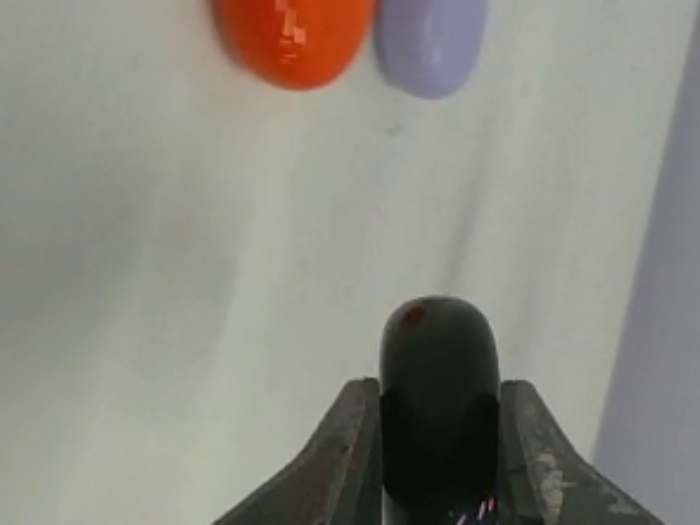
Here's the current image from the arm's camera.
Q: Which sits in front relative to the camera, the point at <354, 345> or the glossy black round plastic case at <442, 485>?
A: the glossy black round plastic case at <442, 485>
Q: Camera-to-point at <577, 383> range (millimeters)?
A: 633 mm
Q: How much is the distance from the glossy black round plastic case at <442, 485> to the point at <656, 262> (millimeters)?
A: 712 mm
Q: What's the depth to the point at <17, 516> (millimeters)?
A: 188 mm
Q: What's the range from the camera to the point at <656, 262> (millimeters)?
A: 803 mm
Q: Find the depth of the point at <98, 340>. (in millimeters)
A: 199 mm
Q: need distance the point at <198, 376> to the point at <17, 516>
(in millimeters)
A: 57 mm
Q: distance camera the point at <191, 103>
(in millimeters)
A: 209 mm
